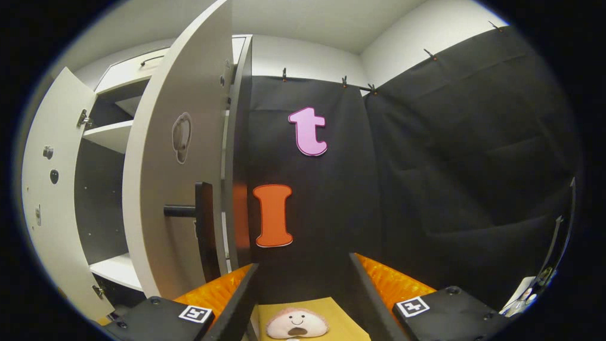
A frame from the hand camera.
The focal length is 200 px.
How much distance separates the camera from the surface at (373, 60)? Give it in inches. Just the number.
62.1

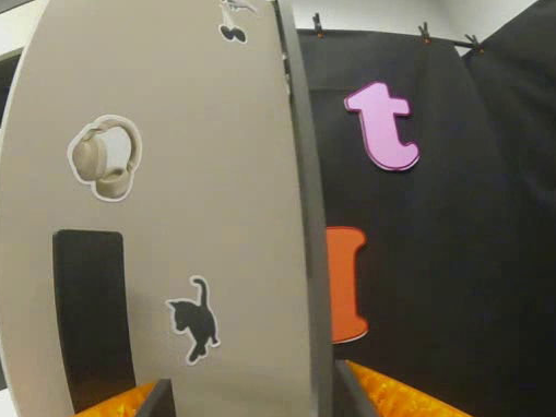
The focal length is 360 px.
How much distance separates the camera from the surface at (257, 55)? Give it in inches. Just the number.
12.9

